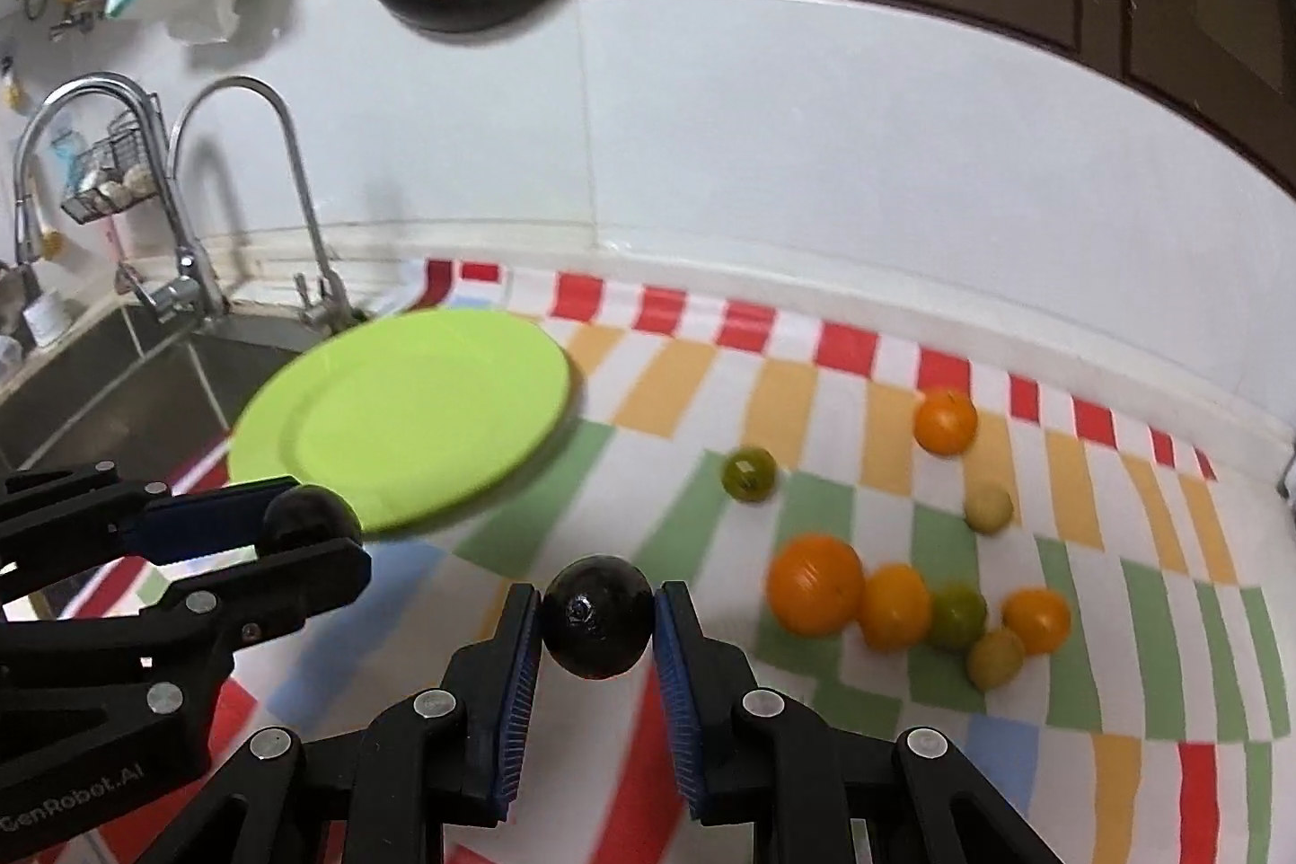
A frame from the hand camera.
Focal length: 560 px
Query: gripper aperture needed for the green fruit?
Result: 2.8 centimetres
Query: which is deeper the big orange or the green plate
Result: The green plate
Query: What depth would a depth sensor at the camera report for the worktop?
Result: 26.5 centimetres
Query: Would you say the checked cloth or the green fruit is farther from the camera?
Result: The checked cloth
